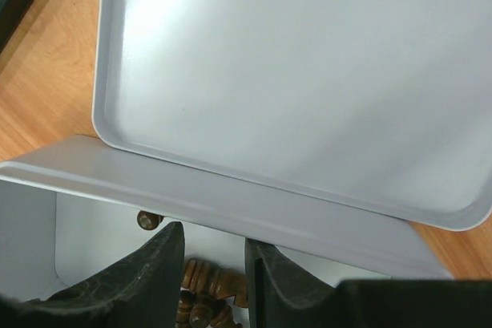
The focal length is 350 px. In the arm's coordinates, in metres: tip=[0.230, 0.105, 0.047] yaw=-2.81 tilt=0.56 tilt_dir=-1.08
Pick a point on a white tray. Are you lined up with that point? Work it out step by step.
White tray: at (365, 104)
Spot straight below the gripper: (222, 203)
Gap right in the picture ≈ 0.065 m
Gap up in the picture ≈ 0.052 m
Picture right, in the arm's axes = (cos(yaw), sin(yaw)) = (cos(-2.81), sin(-2.81)) = (-0.946, -0.326)
Picture up, in the arm's axes = (-sin(yaw), cos(yaw)) = (0.326, -0.946)
Move = gap right × picture right + gap up × picture up = 0.065 × (-0.946, -0.326) + 0.052 × (0.326, -0.946) = (-0.045, -0.070) m
New position = tip + move = (0.230, 0.105) + (-0.045, -0.070) = (0.185, 0.035) m
Distance to move = √((-0.045)² + (-0.070)²) = 0.083 m
Lined up (within 0.02 m)? 0.083 ≥ 0.02, so no
